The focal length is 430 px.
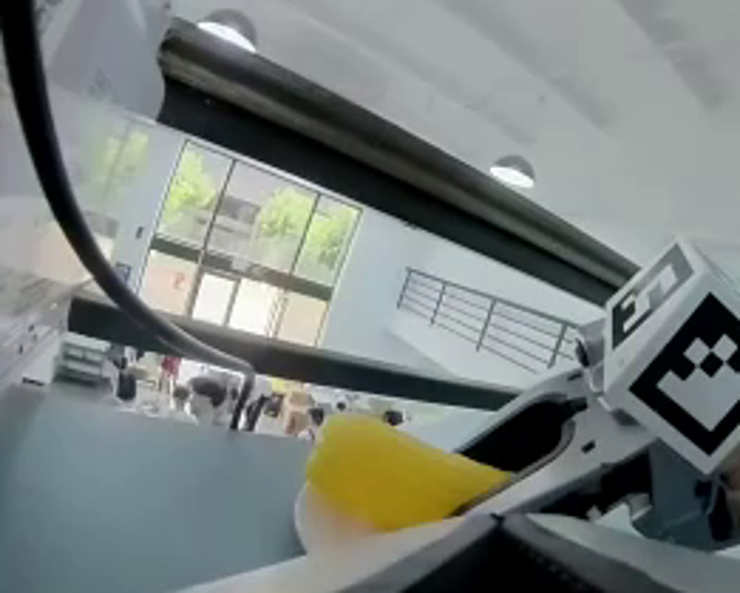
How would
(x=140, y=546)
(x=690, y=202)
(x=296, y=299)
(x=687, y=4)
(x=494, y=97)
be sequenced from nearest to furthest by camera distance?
(x=140, y=546) → (x=687, y=4) → (x=690, y=202) → (x=494, y=97) → (x=296, y=299)

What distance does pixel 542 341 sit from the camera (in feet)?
16.21

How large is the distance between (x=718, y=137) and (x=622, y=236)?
1.53m

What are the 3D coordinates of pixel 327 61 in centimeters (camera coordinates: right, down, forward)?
(-68.9, -316.7, 557.1)

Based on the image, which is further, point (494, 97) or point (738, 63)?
point (494, 97)

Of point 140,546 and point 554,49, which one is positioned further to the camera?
point 554,49

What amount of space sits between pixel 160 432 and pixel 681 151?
5.14 m

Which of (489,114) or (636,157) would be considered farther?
(489,114)

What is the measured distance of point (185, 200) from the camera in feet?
22.87

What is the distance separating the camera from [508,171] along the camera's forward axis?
4.18 m

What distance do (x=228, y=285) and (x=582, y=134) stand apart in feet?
19.35

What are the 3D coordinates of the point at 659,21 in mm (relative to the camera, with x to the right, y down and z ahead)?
(2298, -2424, 2729)

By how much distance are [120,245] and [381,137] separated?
7.46 metres

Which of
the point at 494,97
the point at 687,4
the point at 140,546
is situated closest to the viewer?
the point at 140,546

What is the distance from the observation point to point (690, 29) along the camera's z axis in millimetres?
2603

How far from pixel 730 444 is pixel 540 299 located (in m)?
5.43

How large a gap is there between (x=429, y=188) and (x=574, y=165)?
18.217 feet

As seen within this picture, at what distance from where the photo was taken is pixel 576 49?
3.66m

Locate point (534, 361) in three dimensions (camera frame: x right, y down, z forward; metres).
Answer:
(1.991, 0.814, 4.952)

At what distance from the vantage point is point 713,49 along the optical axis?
102.57 inches

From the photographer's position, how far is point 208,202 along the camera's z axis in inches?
278.36

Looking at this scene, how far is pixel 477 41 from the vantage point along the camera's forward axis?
4.10 metres

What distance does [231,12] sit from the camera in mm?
2993
